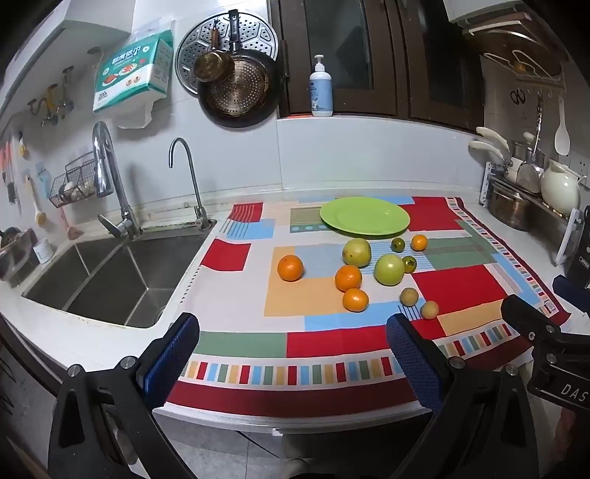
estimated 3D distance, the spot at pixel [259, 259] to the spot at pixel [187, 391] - 26.6 centimetres
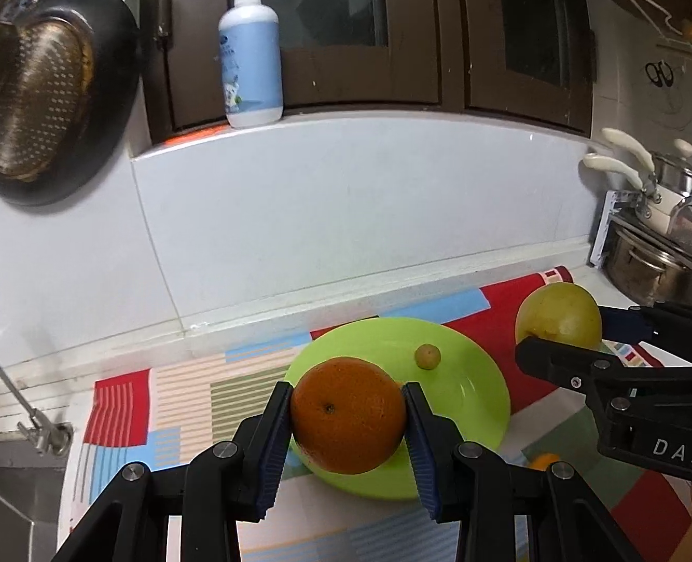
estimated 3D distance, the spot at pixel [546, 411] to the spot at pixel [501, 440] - 8.1 centimetres
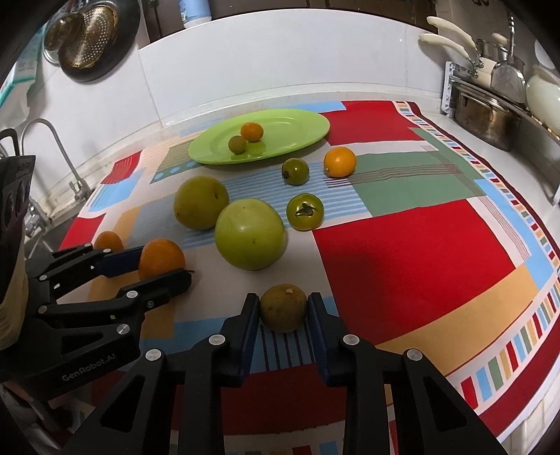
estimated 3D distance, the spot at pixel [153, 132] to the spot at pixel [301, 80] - 33.7 centimetres
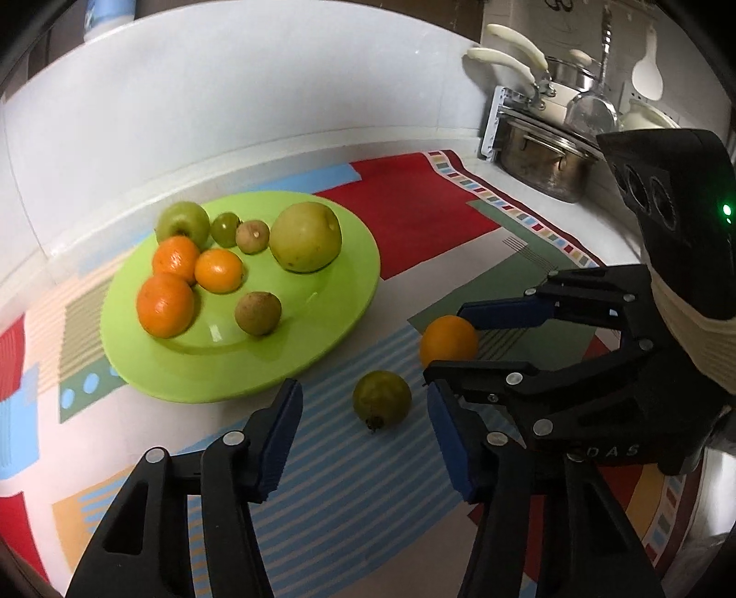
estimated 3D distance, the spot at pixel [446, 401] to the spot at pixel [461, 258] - 16.6 centimetres
